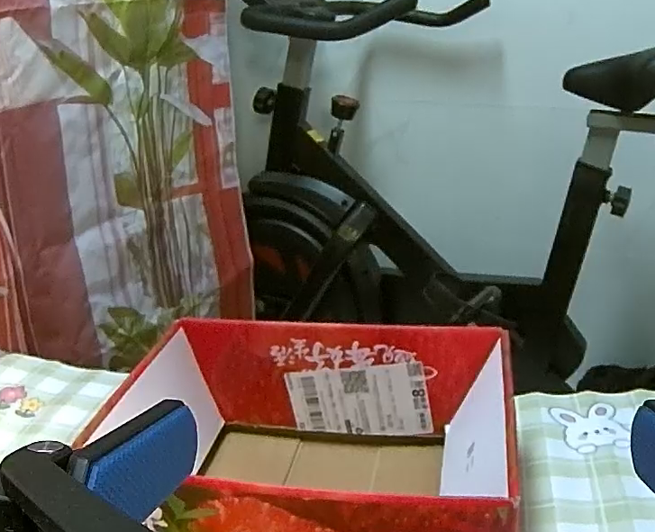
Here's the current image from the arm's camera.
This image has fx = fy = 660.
Prompt: What depth does the camera see the point at (226, 130) at?
Response: 1.21 meters

Prompt: Tell me if the point at (463, 58) is beyond 3.3 meters from the camera.
Response: No

Prompt: Determine whether the point at (524, 272) or the point at (51, 27) is closer to the camera.
Response: The point at (51, 27)

Prompt: I'm trying to figure out if the point at (404, 186) or the point at (622, 197) is closer to the camera. Which?
Response: The point at (622, 197)

Prompt: Say the depth of the point at (209, 132).
Response: 1.17 meters

Prompt: Please give distance of the point at (209, 132) from the point at (51, 27).
Response: 0.39 meters

